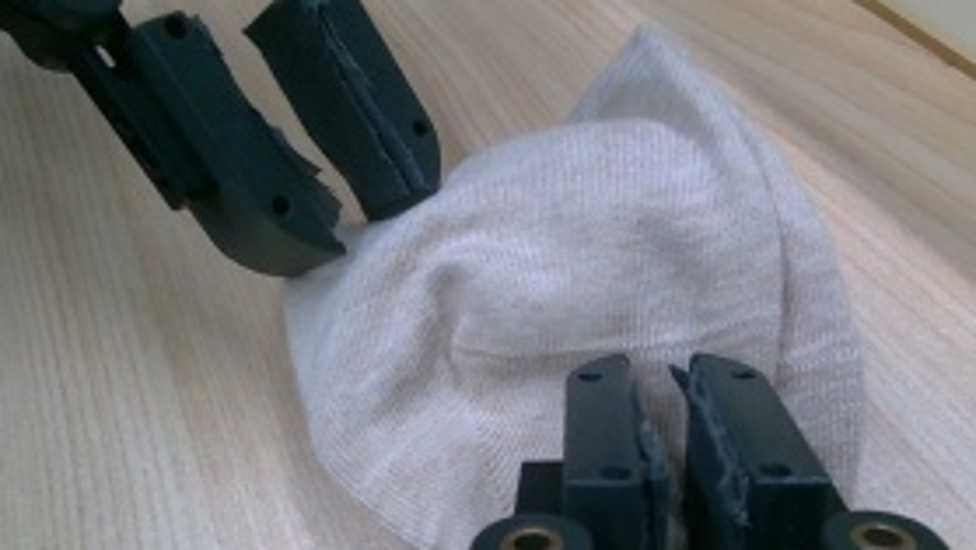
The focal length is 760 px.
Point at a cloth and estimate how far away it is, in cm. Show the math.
Position in the image: (624, 236)
Edge pixels: (374, 514), (814, 215)
Size in pixels = √((814 − 374)² + (514 − 215)²) = 532 px
True size ≈ 7.1 cm
Distance from the camera = focal length × true size / size in pixels = 760 × 7.1 / 532 = 10.1 cm
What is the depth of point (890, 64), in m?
0.174
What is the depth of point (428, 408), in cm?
10.1
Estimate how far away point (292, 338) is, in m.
0.112
